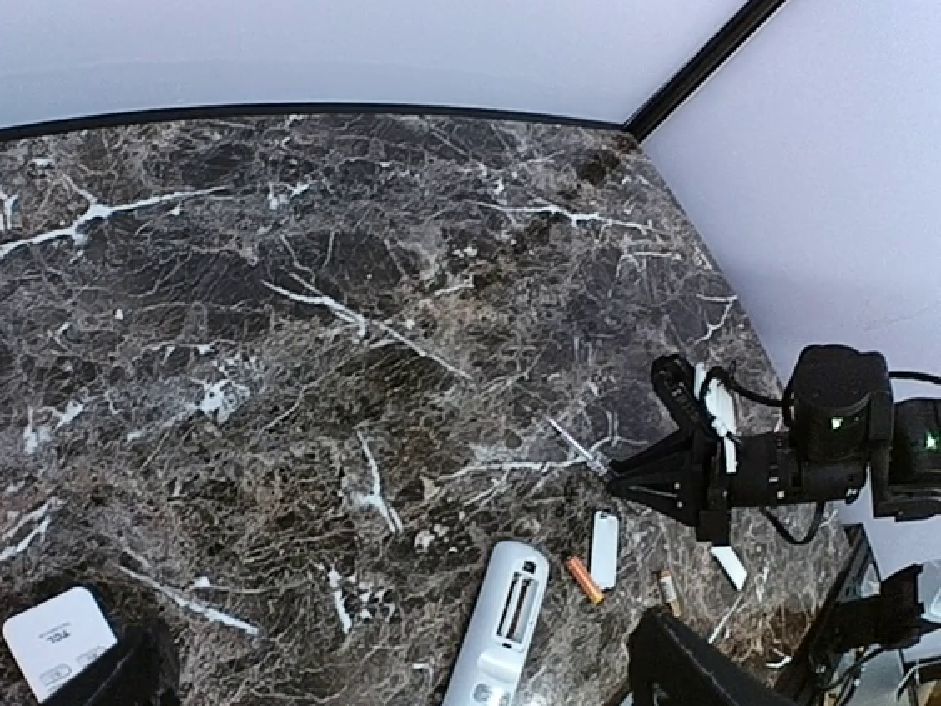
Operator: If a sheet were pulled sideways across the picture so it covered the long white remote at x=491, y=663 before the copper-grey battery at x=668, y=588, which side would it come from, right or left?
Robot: Left.
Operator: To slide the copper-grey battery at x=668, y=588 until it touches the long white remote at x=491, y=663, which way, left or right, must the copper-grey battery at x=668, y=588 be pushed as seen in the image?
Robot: Left.
